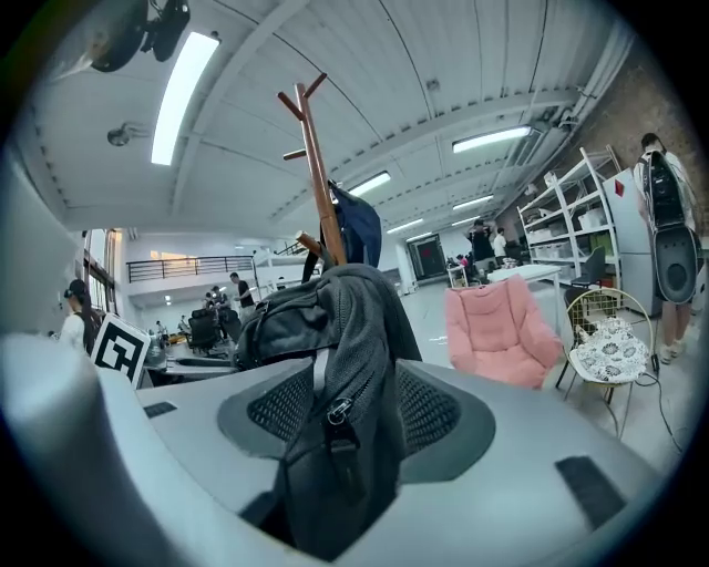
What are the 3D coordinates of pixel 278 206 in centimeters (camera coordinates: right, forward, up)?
(-149.5, 296.5, 145.9)

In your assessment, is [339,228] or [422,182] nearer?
[339,228]

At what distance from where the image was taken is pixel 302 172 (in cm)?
222.0

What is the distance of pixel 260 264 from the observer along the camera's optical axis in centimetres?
285.9

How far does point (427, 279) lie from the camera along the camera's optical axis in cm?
522.5

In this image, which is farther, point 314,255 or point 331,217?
point 331,217

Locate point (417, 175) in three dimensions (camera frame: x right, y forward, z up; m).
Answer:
(1.244, 2.910, 2.105)

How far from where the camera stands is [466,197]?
4034 mm

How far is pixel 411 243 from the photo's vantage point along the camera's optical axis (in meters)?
5.324

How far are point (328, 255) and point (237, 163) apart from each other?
2.434 m

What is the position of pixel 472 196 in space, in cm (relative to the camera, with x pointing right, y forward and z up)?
(341.4, 396.8, 244.6)

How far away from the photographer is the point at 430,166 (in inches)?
103.83

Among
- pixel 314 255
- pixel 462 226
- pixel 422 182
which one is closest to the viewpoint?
pixel 314 255

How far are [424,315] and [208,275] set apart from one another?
5.582 metres

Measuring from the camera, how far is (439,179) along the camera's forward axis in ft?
10.382

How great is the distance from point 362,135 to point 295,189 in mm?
1447

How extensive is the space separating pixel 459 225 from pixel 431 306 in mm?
2861

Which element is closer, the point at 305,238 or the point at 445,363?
the point at 305,238

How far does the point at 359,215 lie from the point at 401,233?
5161mm

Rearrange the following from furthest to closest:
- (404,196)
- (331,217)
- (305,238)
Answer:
(404,196) > (331,217) > (305,238)

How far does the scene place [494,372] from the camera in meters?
0.695

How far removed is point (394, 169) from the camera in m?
2.629

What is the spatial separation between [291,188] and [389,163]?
168.6 cm
